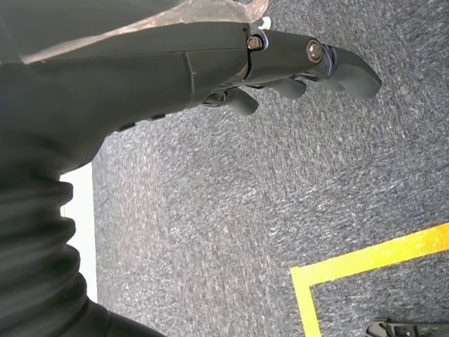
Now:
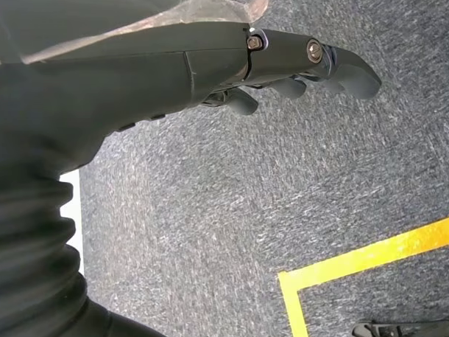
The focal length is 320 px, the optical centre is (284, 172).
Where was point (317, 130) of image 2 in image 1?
[333, 122]
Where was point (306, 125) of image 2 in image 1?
[322, 117]
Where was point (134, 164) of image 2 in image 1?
[146, 155]
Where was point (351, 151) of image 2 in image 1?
[369, 144]
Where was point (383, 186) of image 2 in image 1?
[401, 182]
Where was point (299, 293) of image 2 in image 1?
[311, 288]
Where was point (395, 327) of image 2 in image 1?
[412, 327]
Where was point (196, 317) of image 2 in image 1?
[206, 309]
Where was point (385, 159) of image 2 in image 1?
[404, 153]
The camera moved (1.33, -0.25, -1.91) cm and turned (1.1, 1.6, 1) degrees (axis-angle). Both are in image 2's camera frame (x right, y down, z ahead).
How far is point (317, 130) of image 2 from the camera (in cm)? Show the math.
Match in image 1: (333, 122)
Lens distortion: small
Corrected for the turn = (333, 122) rotated by (-1.1, -1.6, -1) degrees = (323, 128)
Shift in x = 323 - 317 = 6 px, too small to triangulate
Estimated depth: about 80.9 cm
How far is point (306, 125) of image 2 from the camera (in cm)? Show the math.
Match in image 1: (322, 117)
Lens distortion: small
Corrected for the turn = (322, 117) rotated by (-1.1, -1.6, -1) degrees = (312, 123)
Shift in x = 312 - 306 = 6 px, too small to triangulate
Estimated depth: about 83.1 cm
